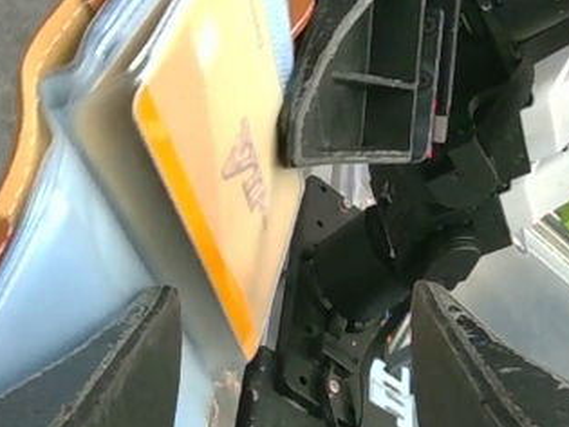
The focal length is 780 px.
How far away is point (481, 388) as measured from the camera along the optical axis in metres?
0.092

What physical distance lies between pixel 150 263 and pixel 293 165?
0.052 m

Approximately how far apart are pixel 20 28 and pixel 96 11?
379 mm

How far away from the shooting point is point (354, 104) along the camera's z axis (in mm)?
239

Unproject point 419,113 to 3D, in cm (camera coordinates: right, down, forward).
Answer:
(4.4, -3.2, 25.1)

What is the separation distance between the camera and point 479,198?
0.389 m

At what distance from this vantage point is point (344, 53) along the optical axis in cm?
22.7

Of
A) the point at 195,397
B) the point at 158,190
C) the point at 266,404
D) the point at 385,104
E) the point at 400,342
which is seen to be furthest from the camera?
the point at 400,342

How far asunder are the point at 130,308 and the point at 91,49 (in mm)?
42

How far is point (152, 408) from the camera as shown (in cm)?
12.0

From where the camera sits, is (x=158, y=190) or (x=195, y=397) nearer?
(x=158, y=190)

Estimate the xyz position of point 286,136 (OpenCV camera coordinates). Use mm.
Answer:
(0, -18, 187)

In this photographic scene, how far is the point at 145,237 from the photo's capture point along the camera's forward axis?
0.143m

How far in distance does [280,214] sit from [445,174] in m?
0.203

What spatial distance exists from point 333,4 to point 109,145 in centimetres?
10.3

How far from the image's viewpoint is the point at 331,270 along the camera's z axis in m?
0.500

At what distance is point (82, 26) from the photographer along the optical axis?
12.8 centimetres

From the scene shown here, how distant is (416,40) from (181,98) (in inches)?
5.06

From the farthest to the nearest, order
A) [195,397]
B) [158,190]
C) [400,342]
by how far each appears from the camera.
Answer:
[400,342] → [195,397] → [158,190]

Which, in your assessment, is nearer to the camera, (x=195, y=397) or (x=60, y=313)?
(x=60, y=313)

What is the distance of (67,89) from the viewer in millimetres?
122

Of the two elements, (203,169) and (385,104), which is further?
(385,104)

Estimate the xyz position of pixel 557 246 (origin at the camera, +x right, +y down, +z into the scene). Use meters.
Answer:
(0.315, 0.038, 0.893)
